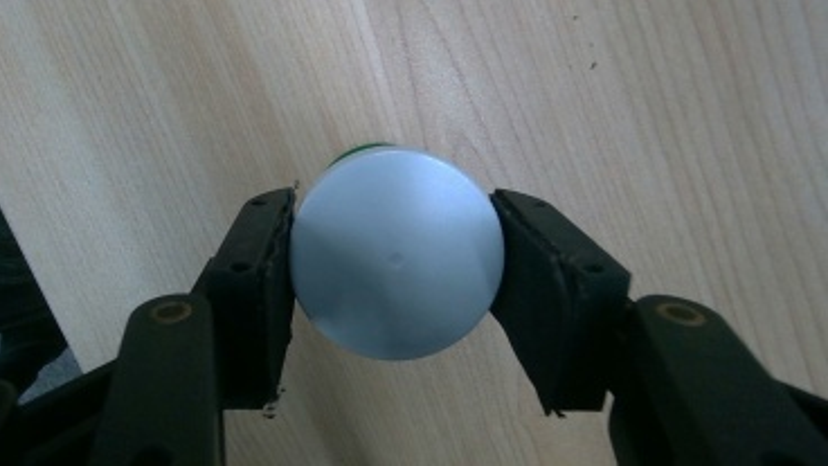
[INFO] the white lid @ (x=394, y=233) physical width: 0.04m
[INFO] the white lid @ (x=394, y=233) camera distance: 0.08m
